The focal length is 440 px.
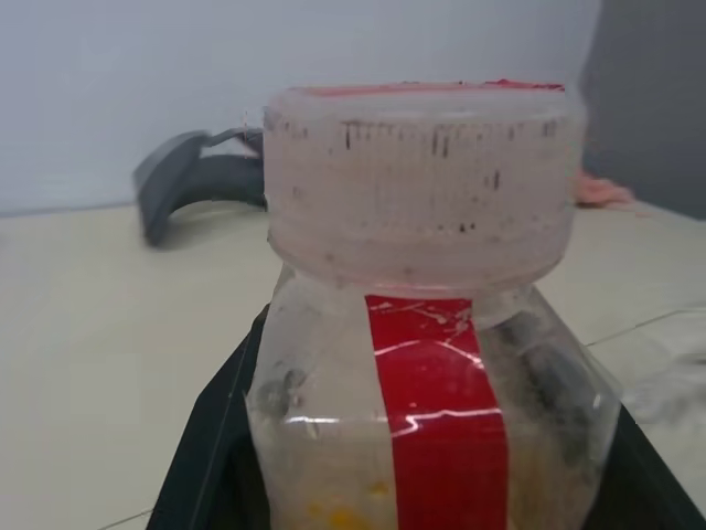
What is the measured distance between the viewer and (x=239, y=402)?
64mm

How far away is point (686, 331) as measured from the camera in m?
0.320

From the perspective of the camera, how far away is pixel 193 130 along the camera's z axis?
464 millimetres

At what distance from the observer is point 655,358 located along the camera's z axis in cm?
28.6

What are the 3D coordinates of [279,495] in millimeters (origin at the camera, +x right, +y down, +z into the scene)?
(-10, 32, 60)

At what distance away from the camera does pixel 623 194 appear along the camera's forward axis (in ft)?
2.001

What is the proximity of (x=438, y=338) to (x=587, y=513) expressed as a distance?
3.5cm

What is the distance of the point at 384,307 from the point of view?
62 millimetres

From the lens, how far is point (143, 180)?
0.355 metres

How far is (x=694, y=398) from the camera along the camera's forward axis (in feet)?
0.824

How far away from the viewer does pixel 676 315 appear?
342mm

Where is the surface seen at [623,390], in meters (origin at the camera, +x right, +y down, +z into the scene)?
(0.161, 0.073, 0.255)

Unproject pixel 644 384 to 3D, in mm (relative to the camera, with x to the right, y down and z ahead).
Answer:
(177, 71, 260)
